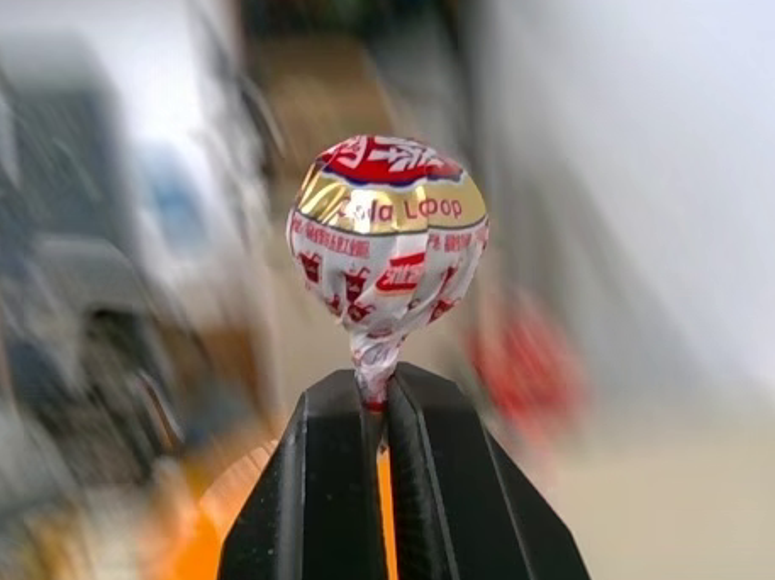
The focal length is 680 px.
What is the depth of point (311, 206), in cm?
9.4
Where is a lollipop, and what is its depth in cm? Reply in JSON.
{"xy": [387, 231], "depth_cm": 8.7}
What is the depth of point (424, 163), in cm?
9.4
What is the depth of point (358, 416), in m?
0.081
